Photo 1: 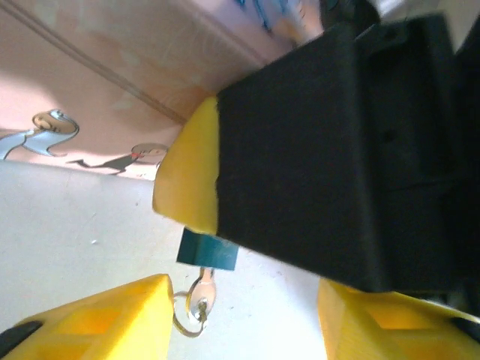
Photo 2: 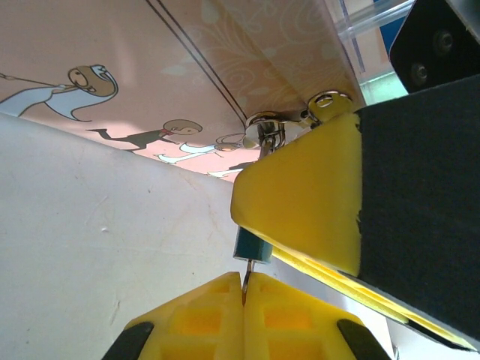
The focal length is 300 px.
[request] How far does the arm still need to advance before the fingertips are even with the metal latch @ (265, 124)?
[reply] around 20 millimeters
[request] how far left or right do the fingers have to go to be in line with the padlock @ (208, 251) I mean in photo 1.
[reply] 10 millimeters to the left
